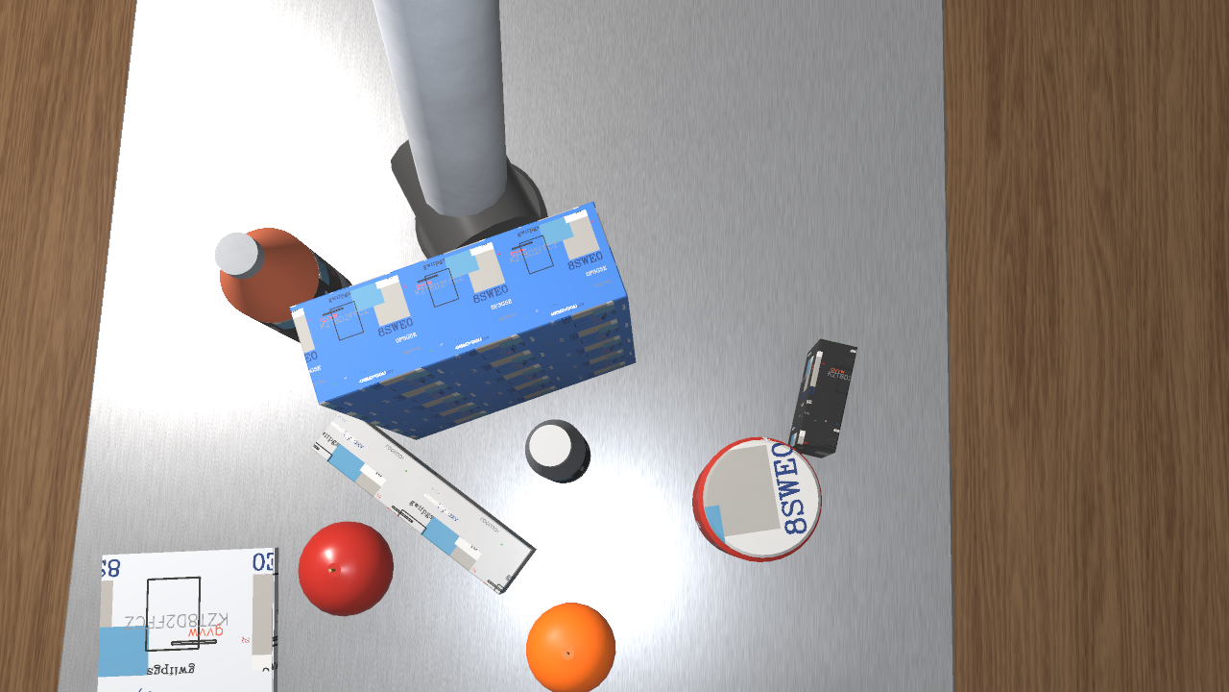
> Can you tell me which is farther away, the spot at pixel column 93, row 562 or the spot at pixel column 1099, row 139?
The spot at pixel column 1099, row 139.
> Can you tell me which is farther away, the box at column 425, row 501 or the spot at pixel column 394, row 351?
The box at column 425, row 501.
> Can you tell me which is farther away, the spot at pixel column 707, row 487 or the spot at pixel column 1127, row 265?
The spot at pixel column 1127, row 265.
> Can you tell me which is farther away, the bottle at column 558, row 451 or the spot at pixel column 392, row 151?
The spot at pixel column 392, row 151.
